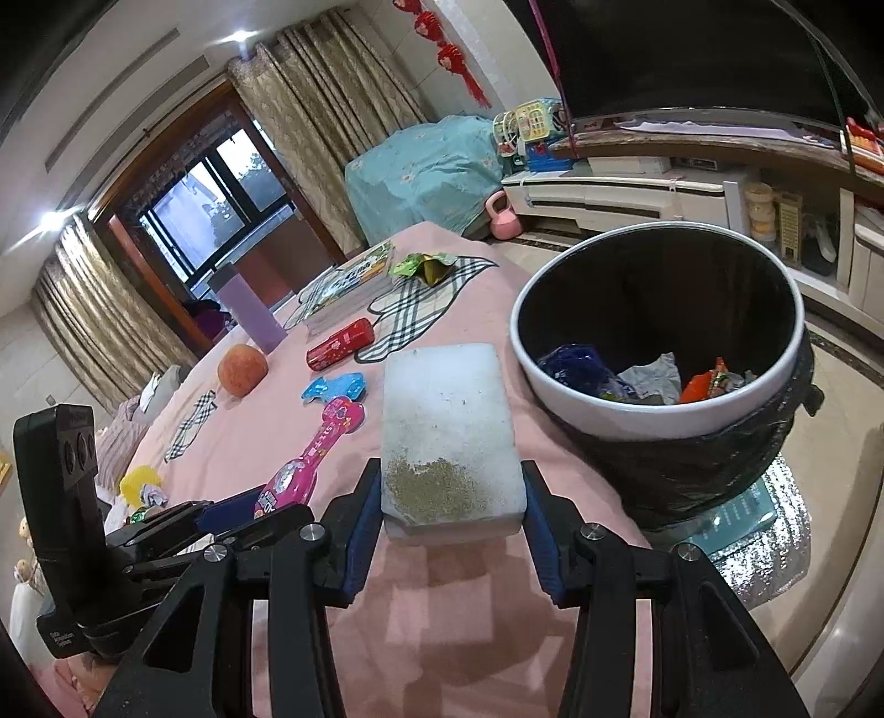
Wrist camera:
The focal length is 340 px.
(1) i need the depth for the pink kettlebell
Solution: about 161.6 cm
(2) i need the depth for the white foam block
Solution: about 10.7 cm
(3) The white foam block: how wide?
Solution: about 4.4 cm
